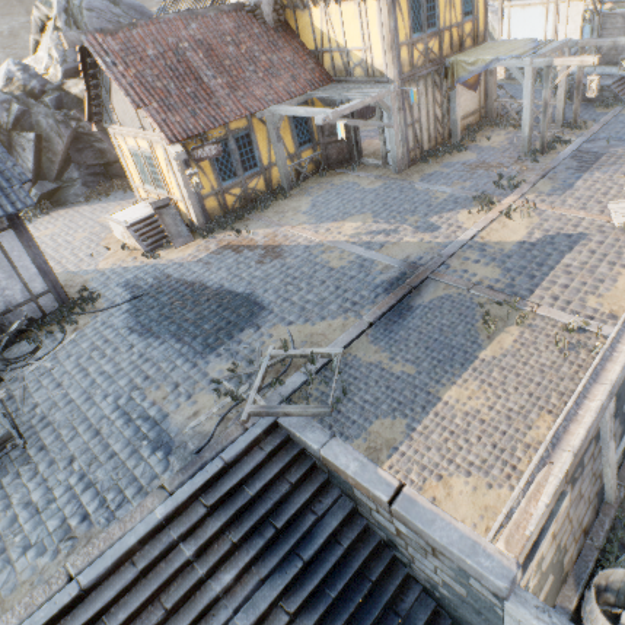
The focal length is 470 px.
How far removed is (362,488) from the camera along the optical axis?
6978 mm

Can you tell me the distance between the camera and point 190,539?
718cm

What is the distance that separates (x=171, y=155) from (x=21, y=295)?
523cm

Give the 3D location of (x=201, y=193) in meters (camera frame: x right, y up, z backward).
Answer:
(-3.33, 3.70, -14.26)

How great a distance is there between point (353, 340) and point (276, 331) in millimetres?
1751

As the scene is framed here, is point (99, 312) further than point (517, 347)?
Yes

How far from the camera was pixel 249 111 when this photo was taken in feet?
45.8

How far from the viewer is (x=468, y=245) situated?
11.1 meters

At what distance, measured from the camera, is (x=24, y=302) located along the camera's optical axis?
465 inches

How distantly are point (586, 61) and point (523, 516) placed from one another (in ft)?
41.3

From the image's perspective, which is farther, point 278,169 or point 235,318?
point 278,169

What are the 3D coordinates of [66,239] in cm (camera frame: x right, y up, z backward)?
(-829, 256, -1641)

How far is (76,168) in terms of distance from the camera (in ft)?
64.6

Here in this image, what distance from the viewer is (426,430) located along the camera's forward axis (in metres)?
7.31

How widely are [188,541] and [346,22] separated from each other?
1448 cm

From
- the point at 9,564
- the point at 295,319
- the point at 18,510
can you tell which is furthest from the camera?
the point at 295,319

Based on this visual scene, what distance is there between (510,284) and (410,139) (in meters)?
7.93

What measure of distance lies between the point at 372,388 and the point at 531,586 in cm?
360

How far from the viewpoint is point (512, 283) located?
962cm

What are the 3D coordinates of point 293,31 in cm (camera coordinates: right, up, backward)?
(-64, 990, -1563)

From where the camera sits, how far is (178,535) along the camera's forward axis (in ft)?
23.3

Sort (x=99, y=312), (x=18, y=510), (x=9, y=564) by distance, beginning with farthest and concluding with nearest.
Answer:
(x=99, y=312)
(x=18, y=510)
(x=9, y=564)

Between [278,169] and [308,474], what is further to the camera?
[278,169]
